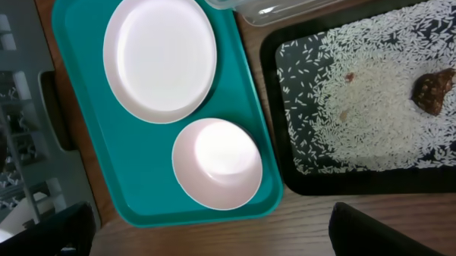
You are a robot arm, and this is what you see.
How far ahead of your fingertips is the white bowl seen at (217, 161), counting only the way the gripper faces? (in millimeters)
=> 230 millimeters
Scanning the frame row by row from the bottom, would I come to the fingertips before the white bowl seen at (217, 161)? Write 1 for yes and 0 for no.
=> 1
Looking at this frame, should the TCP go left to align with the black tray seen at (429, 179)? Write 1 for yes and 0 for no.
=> 0
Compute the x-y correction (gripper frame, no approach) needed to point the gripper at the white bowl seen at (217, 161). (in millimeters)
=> 7 millimeters right, 124 millimeters down
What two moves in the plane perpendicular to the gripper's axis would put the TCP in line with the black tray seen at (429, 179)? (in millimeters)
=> 228 millimeters right, 86 millimeters down
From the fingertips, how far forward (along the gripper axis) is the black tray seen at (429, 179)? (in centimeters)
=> 14 centimeters
